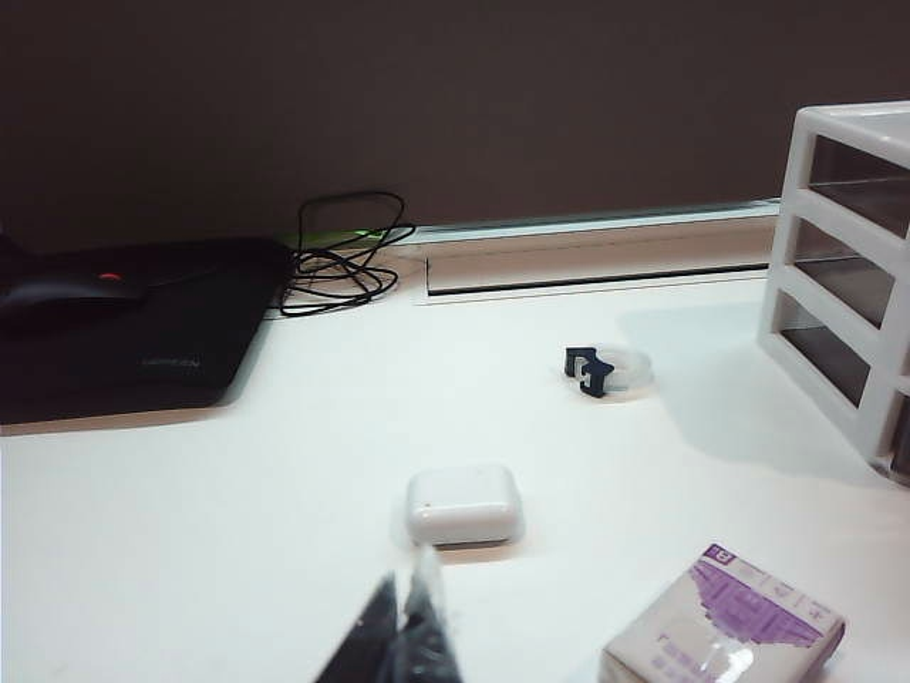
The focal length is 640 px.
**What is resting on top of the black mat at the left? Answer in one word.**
Mouse

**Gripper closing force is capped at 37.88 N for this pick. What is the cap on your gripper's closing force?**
37.88 N

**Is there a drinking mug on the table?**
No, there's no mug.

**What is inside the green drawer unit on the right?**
The drawer unit is white, not green.

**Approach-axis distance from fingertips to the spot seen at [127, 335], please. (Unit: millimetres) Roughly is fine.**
around 350 millimetres

